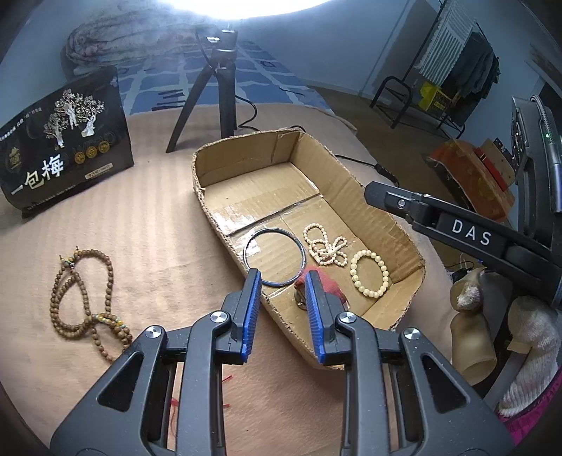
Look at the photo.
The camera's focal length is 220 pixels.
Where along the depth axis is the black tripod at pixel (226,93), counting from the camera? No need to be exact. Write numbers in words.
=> Twenty-two centimetres.
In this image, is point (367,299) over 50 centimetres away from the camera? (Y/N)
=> N.
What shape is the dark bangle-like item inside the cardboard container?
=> It is a round, open ring.
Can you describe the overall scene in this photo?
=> A gripper with blue-tipped fingers reaches over a brown-covered surface towards an open cardboard box holding beaded items and a ring. A black package and a string of beads lie to the left, with a tripod standing behind the box. Further back are a blue patterned bed and a rack with clothes hanging on it.
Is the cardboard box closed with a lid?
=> No, the cardboard box is open at the top.
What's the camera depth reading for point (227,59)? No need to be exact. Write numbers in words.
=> Twenty centimetres.
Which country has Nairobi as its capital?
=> Kenya
